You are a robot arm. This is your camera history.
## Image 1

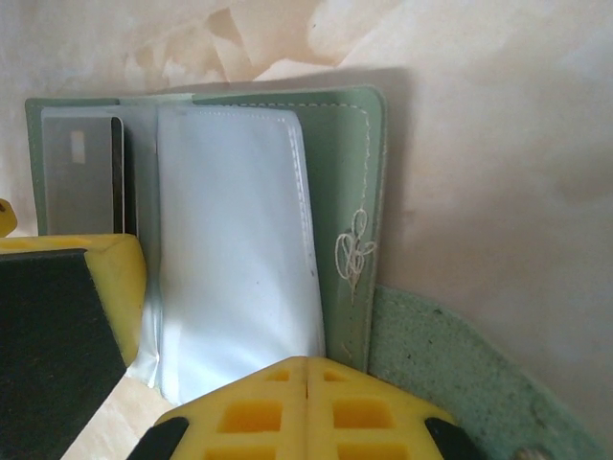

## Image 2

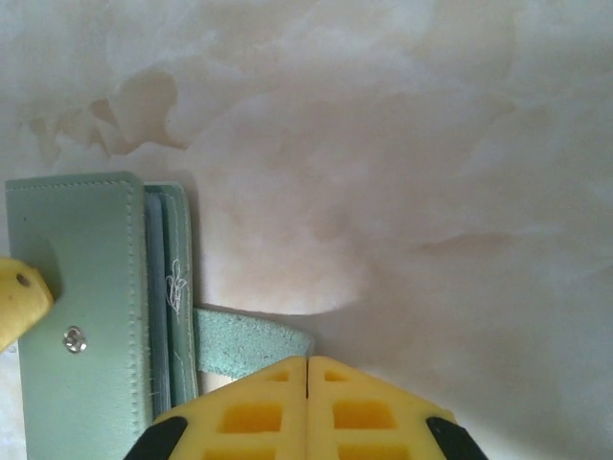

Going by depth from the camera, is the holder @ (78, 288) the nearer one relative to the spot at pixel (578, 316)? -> No
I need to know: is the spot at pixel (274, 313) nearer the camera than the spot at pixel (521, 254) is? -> No
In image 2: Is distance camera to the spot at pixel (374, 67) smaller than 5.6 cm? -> No
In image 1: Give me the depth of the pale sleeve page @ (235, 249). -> About 10.4 cm.
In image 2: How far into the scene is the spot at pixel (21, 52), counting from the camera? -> The spot at pixel (21, 52) sits about 14.8 cm away.
